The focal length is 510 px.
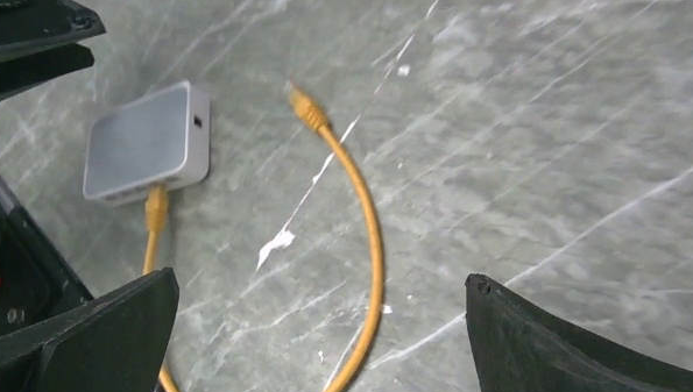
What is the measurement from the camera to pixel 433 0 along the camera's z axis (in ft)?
1.034

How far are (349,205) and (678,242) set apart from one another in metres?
0.165

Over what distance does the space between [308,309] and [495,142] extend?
14.2 centimetres

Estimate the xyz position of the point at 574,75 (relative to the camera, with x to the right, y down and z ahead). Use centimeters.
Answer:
(11.8, -6.2, 26.5)

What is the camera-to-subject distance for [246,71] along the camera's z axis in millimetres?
367

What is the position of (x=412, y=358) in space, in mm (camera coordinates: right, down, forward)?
(34, 85, 260)

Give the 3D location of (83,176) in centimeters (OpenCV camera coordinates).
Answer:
(-22.1, -1.6, 41.9)

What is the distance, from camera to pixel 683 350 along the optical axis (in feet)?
0.698

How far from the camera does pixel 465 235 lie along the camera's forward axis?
0.874 feet

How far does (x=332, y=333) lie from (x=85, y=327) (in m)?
0.199

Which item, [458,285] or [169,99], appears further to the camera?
[169,99]

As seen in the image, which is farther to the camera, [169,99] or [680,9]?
[169,99]

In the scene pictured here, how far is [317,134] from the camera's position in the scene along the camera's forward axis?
0.325 metres

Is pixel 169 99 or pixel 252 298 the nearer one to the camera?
pixel 252 298

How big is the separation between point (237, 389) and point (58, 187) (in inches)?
10.06

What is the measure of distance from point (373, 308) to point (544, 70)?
0.514 feet

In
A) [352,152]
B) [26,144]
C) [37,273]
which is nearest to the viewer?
[352,152]

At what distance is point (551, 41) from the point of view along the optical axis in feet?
0.905

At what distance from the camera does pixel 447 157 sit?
0.283m

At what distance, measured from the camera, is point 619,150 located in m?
0.246

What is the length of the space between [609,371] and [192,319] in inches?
11.64

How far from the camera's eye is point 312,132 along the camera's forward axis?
328mm

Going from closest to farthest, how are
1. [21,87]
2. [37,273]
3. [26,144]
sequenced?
1. [21,87]
2. [37,273]
3. [26,144]
